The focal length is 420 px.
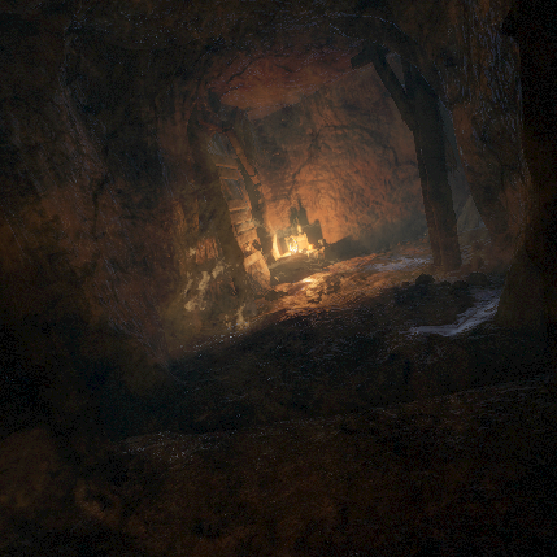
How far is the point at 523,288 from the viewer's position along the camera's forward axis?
394cm

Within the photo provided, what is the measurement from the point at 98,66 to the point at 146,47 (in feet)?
2.31

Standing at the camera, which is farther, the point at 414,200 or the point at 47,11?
the point at 414,200

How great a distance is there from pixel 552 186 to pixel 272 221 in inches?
439

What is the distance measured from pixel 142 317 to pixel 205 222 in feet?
12.5

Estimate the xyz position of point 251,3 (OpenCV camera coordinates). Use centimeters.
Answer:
(-32, -356, 595)

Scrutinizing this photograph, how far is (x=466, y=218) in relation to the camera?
41.4ft

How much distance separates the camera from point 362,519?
235 cm

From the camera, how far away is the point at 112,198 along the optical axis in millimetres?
6223

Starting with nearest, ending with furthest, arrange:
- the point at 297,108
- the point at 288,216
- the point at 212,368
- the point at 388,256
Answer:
the point at 212,368 → the point at 388,256 → the point at 297,108 → the point at 288,216

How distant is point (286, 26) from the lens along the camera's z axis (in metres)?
6.97

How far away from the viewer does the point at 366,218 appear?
12.8m

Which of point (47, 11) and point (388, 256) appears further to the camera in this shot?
point (388, 256)

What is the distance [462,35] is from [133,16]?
13.3 feet

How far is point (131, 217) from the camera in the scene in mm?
6783

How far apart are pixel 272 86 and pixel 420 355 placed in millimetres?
7947

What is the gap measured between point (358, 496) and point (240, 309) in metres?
6.64

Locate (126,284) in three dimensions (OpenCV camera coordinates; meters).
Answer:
(-2.17, 0.13, 6.22)

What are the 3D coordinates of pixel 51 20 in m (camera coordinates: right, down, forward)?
(-2.39, -2.71, 5.00)

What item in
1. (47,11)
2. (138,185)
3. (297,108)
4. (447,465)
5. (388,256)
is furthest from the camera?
(297,108)

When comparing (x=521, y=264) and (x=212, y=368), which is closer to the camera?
(x=521, y=264)

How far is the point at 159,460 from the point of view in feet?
12.2

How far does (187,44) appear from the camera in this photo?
6.47 metres
